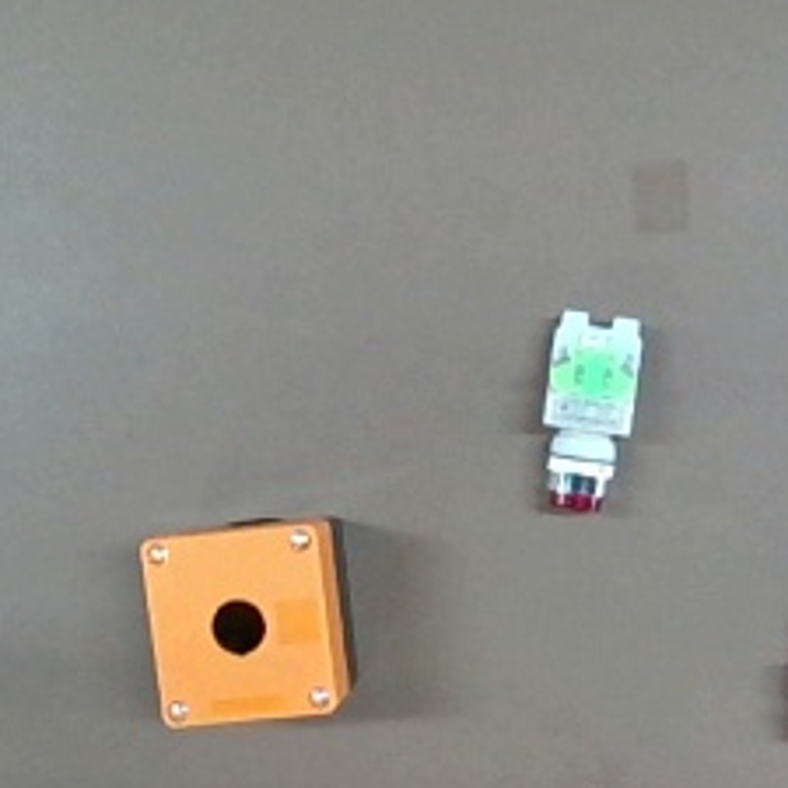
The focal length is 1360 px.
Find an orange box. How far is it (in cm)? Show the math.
Location: (239, 597)
Edge pixels: (151, 632), (343, 614)
Size in the image = √((343 - 151)² + (632 - 614)²) = 193 px
Actual size ≈ 7.6 cm
Distance = focal length × actual size / size in the image = 1360 × 7.6 / 193 = 53.6 cm
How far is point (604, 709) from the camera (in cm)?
60.6
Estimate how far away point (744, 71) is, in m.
0.573
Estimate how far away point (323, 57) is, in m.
0.574
